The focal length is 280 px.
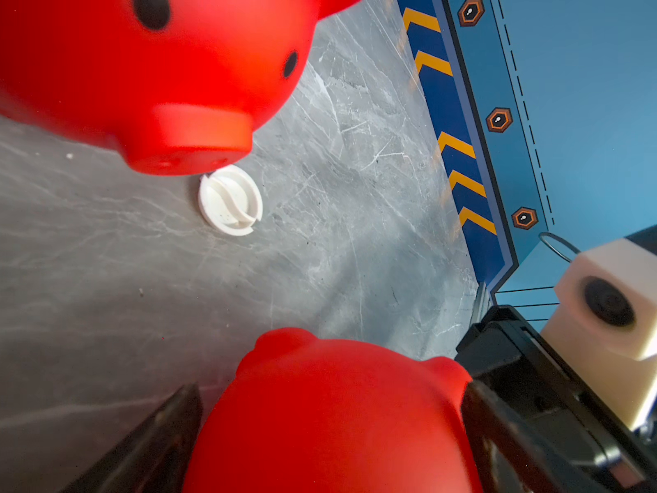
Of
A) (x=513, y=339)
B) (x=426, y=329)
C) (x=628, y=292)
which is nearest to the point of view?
(x=628, y=292)

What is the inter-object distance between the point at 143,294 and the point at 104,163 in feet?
0.166

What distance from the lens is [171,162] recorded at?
8.1cm

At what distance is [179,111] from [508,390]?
0.647ft

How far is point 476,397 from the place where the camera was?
8.7cm

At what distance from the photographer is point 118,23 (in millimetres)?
51

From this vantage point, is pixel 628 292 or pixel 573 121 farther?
pixel 573 121

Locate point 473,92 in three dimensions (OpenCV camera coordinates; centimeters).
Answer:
(29.5, -29.5, 55.2)

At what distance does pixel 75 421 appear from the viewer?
0.092 m

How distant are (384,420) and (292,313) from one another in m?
0.103

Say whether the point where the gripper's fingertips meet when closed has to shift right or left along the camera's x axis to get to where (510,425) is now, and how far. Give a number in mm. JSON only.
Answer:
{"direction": "right", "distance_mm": 47}

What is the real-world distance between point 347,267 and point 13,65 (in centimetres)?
19.4

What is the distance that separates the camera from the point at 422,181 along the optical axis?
42.0 centimetres

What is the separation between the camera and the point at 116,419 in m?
0.100

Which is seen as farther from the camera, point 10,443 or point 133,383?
point 133,383

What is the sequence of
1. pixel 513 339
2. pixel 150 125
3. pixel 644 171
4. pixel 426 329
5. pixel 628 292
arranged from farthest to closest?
pixel 644 171 → pixel 426 329 → pixel 513 339 → pixel 628 292 → pixel 150 125

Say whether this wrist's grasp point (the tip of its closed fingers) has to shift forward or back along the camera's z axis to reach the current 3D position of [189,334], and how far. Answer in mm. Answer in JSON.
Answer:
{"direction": "forward", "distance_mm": 27}

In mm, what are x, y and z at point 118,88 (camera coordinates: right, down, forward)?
(-45, -32, 60)

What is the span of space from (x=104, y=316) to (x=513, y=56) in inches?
27.09

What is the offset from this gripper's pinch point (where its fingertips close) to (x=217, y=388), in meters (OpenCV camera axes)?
(-0.053, 0.012, 0.033)

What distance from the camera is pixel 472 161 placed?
59.2 centimetres

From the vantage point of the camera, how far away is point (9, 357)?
0.083 m

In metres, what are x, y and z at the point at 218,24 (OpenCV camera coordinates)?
(-0.023, -0.044, 0.059)

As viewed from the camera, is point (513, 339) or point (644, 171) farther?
point (644, 171)

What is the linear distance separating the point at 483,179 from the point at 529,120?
0.126 metres

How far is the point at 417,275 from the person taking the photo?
0.339 meters

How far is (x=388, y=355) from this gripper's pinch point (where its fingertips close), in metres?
0.024
